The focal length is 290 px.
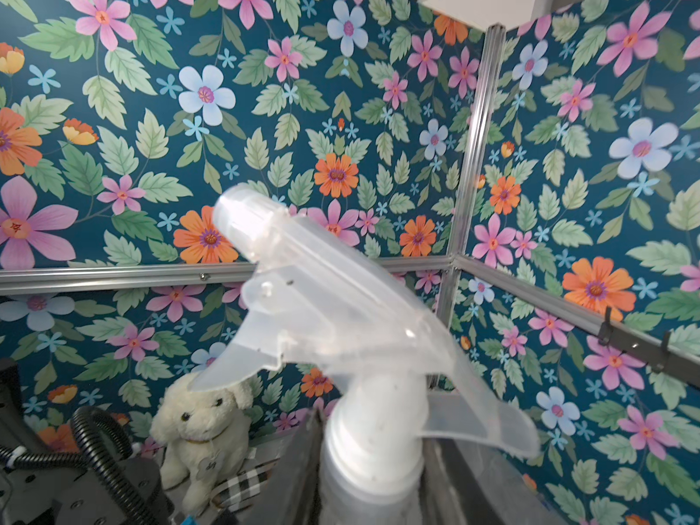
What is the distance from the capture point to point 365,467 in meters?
0.07

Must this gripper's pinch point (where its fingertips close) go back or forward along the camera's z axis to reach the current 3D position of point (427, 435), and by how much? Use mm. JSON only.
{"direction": "back", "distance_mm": 22}

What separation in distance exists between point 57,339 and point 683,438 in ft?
3.35

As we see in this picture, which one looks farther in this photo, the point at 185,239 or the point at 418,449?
the point at 185,239

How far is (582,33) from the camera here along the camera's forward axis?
1.723ft

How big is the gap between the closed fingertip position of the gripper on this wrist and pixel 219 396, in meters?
0.56

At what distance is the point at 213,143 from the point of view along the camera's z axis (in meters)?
0.53

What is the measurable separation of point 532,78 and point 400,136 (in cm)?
30.1

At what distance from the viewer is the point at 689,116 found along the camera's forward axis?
40.5 centimetres

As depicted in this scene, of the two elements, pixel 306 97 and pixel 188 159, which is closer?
pixel 188 159

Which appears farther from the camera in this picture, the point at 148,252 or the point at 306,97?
the point at 306,97

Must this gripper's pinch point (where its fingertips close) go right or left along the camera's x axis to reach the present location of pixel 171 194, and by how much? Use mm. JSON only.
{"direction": "left", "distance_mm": 315}

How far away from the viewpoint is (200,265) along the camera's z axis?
569 mm

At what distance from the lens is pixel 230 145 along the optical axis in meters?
0.54

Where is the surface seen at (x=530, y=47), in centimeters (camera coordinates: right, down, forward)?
(39.4, -43.8, 61.7)

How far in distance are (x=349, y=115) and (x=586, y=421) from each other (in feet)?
2.43

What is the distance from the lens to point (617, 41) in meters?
0.48

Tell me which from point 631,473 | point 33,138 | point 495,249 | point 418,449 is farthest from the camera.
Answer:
point 495,249

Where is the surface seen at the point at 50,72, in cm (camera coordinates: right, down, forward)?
(-41.8, -24.7, 42.2)

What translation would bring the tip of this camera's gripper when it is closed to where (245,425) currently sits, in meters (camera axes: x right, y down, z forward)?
(-0.229, 0.278, 0.554)

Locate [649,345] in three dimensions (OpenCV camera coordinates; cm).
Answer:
(47.2, 12.3, 44.7)

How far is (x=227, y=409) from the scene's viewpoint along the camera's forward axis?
0.56 meters

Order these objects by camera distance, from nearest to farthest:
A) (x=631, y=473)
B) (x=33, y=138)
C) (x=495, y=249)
(x=33, y=138)
(x=631, y=473)
(x=495, y=249)

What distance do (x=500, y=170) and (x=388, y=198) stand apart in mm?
280

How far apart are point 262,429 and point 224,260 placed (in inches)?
16.95

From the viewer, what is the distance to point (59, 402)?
0.55 meters

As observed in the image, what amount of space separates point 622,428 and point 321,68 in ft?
2.73
